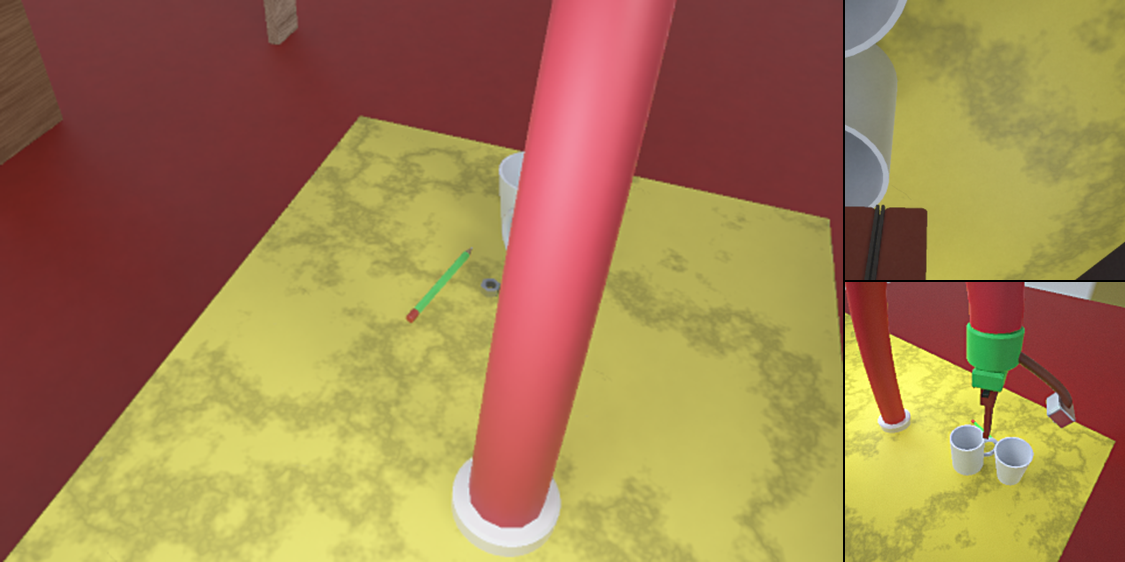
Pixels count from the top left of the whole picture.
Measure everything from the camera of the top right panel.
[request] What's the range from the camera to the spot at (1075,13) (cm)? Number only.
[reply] 26.3
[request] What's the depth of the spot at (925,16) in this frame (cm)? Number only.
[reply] 24.9
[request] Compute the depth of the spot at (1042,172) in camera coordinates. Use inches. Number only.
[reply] 13.8
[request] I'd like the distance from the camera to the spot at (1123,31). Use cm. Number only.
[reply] 27.6
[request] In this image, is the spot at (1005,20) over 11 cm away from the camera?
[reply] yes
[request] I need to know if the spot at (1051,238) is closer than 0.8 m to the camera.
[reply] yes
